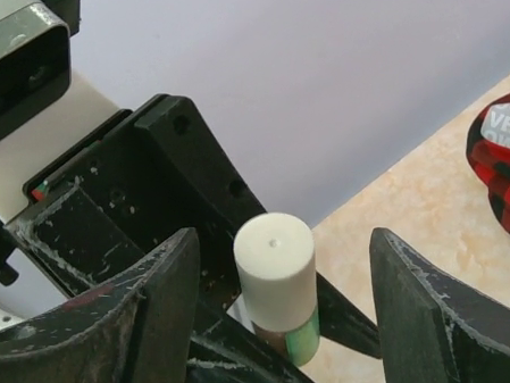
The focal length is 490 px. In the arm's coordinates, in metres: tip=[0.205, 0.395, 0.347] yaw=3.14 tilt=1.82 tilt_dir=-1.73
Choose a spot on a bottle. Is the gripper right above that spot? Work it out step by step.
Bottle: at (273, 247)
Where the gripper would land: (285, 238)
Error right in the picture ~ 0.000 m
Error up in the picture ~ -0.009 m
Picture right, in the arm's axes = (cos(yaw), sin(yaw)) = (cos(3.14), sin(3.14)) = (-1.000, 0.002)
Picture up, in the arm's axes = (-sin(yaw), cos(yaw)) = (-0.002, -1.000)
Move = error right * picture right + error up * picture up = 0.000 * (-1.000, 0.002) + (-0.009) * (-0.002, -1.000) = (0.000, 0.009) m
Target = tip + move = (0.205, 0.395) + (0.000, 0.009) = (0.205, 0.404) m
Length of the move = sqrt(0.000**2 + 0.009**2) = 0.009 m
Lined up (within 0.02 m)? 0.009 < 0.02, so yes
